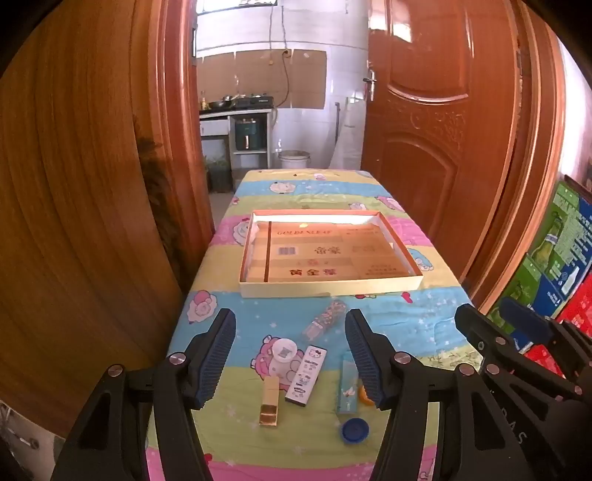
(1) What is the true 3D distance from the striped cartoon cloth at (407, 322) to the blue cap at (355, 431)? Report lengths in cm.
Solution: 18.1 centimetres
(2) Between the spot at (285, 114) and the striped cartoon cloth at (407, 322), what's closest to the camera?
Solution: The striped cartoon cloth at (407, 322)
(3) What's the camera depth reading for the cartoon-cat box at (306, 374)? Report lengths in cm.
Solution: 23.8 centimetres
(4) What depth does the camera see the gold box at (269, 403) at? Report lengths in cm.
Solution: 21.1 centimetres
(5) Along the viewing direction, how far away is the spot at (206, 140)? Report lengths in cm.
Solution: 185.4 centimetres
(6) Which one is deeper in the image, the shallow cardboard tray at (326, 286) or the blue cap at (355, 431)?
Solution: The shallow cardboard tray
